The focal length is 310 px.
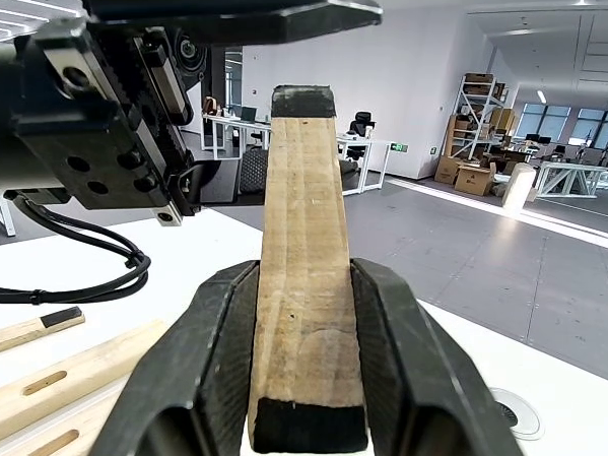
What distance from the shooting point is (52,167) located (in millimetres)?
108

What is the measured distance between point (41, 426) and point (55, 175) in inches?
9.73

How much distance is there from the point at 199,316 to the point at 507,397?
0.38 meters

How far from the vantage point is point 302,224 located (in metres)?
0.11

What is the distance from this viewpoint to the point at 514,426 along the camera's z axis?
279mm

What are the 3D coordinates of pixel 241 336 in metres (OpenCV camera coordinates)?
(-0.015, 0.026, 0.073)

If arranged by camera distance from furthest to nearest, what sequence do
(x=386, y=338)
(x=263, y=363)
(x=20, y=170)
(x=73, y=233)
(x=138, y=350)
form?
(x=138, y=350) > (x=73, y=233) > (x=20, y=170) > (x=263, y=363) > (x=386, y=338)

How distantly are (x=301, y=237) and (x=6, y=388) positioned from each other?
30.9cm

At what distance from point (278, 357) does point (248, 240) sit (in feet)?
1.84

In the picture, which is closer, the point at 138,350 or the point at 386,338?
the point at 386,338

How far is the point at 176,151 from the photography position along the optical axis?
141 millimetres

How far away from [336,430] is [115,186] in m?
0.11

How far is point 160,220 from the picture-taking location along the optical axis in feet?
0.48

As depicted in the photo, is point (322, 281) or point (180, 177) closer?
point (322, 281)

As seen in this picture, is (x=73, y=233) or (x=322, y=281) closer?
(x=322, y=281)

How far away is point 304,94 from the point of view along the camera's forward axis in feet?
0.48

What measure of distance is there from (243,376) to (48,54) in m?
0.11

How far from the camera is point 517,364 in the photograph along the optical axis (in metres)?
0.36

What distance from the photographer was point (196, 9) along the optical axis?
106 millimetres

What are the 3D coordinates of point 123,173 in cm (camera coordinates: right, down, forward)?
(-6.5, -1.9, 11.3)

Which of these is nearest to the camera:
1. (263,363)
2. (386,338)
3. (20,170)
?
(386,338)

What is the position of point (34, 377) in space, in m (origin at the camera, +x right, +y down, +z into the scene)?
(-0.230, 0.127, 0.254)

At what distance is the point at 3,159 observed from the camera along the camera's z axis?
0.12m
